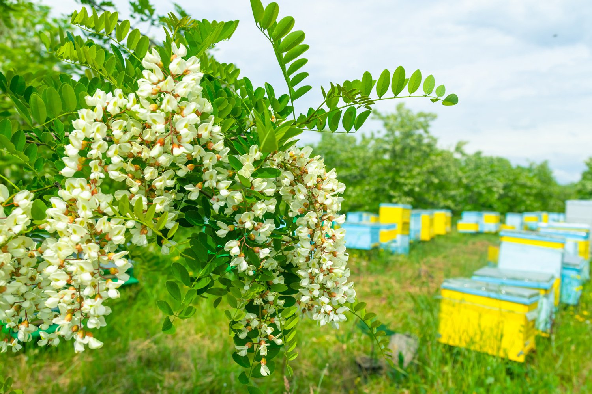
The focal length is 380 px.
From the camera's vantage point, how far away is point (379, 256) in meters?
7.79

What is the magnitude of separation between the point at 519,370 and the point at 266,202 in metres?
2.91

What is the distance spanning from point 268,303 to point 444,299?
2.70 m

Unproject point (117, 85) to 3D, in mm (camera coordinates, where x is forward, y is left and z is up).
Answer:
(1019, 476, 297)

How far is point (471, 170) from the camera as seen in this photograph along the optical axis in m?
22.8

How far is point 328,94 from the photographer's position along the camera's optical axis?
1.04 metres

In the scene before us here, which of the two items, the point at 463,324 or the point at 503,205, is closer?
the point at 463,324

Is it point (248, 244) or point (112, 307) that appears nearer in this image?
point (248, 244)

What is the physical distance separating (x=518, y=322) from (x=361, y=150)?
42.4ft

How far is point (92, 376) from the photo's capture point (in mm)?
2910

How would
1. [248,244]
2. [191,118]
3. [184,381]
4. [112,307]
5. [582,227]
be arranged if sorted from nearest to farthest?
[191,118] → [248,244] → [184,381] → [112,307] → [582,227]

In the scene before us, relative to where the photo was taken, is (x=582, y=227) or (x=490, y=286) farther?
(x=582, y=227)

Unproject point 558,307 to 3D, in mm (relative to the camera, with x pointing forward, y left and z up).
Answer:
(4215, -2884, -1213)

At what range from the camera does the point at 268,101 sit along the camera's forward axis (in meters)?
1.11

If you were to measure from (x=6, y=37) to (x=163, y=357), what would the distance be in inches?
165

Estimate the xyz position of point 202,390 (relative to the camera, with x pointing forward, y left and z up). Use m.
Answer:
(2.77, 0.67, -1.40)

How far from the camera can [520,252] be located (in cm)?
443

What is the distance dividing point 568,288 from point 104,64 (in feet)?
17.8

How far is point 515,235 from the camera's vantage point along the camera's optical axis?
4.45m

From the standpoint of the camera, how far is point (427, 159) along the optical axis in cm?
1368

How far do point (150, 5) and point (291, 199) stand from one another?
166 centimetres

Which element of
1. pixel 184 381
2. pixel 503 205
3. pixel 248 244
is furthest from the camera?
pixel 503 205

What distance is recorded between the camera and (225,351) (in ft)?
10.8
